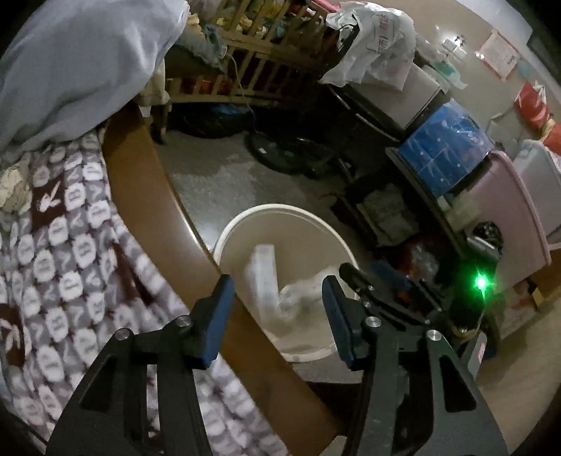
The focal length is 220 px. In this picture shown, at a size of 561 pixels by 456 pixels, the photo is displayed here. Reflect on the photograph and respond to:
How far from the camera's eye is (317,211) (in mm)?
1014

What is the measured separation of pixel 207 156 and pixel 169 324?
0.94 m

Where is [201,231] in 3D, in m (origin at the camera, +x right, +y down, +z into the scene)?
(-0.258, 0.005, 0.700)

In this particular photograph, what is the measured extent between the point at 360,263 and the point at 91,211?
3.260 feet

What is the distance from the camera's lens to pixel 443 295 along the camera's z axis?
182mm

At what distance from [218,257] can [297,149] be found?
3.368ft

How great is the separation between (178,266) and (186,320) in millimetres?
105

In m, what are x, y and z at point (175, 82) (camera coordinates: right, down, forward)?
(-0.387, -0.558, 0.610)

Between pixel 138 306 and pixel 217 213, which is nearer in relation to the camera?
pixel 138 306

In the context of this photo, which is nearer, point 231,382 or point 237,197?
point 231,382

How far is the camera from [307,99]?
883 millimetres

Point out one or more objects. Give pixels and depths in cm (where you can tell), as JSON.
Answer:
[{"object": "pink bin", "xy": [519, 203]}, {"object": "blurred clear plastic wrapper", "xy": [265, 281]}, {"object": "pale blue sheet", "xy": [70, 70]}, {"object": "blue box", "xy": [445, 147], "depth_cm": 60.4}, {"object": "patterned blanket", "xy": [70, 246]}]

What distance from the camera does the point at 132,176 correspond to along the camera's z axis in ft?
0.63

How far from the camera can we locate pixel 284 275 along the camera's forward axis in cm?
52.7

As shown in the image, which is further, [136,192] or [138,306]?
[136,192]

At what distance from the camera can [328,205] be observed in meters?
1.08

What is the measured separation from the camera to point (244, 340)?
0.16 meters

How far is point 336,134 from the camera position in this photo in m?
1.16
